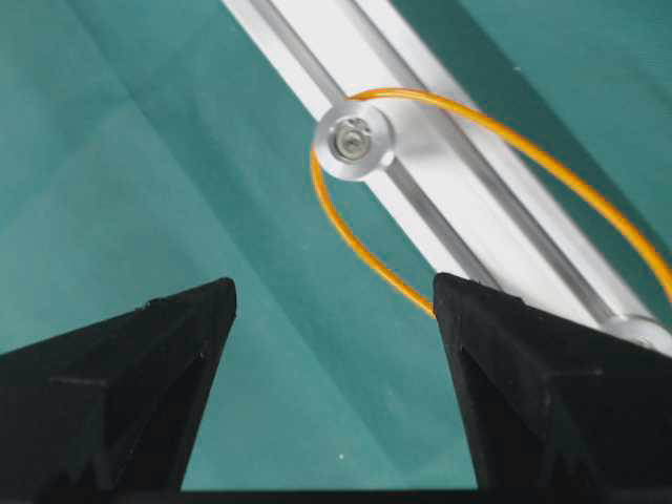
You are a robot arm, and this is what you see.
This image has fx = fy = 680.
the point at <457, 209> z distance from camera - 0.30 m
the point at <342, 366> camera distance - 0.35 m
lens-to-rubber at <357, 247> distance - 0.28 m
farther from viewpoint the point at <486, 414> vs the point at <344, 335> - the point at <344, 335>
the point at <408, 371> depth - 0.34 m
depth to the point at <422, 82> - 0.31 m
